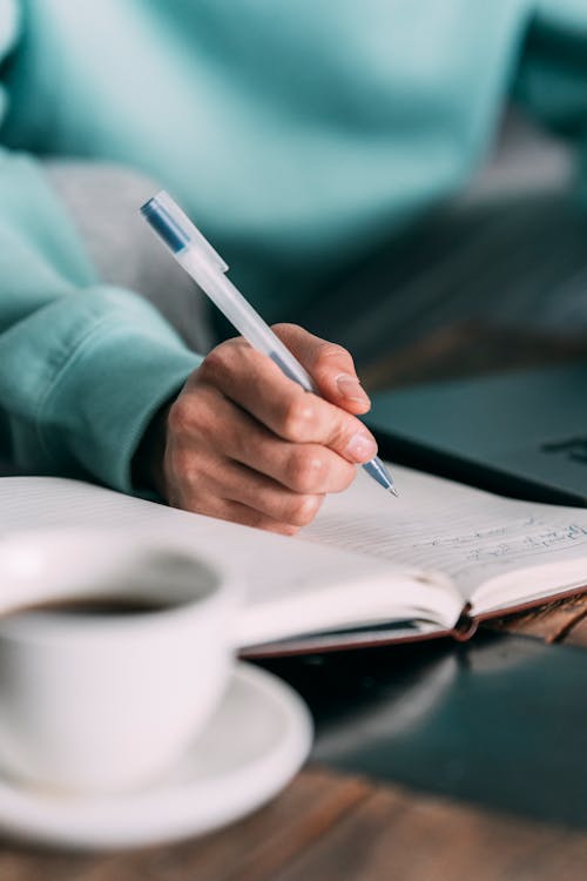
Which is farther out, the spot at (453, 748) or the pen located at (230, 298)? The farther one is the pen located at (230, 298).
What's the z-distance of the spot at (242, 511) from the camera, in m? About 0.641 metres from the camera.
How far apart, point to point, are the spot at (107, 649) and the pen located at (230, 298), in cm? I'd say 20.9 centimetres.
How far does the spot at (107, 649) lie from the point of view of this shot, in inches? 18.1 inches from the camera.
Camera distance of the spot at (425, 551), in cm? About 62.7 centimetres.
